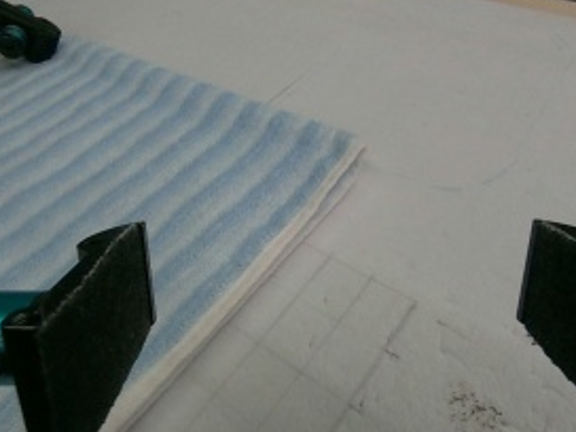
Q1. How far into the scene is point [24, 210], counting from the camera (cm)? Number only.
A1. 22.3

Q2. Which sits in front relative to the camera, point [564, 130] or point [469, 422]?
A2. point [469, 422]

Q3. Depth to point [284, 90], please. (in cm) Number only.
A3. 28.0

Q4. Along the viewing direction, how far away is point [329, 159] (cm)? Number only.
A4. 23.4

Q5. Find the depth of point [26, 168]. (in cm) Number only.
A5. 24.5

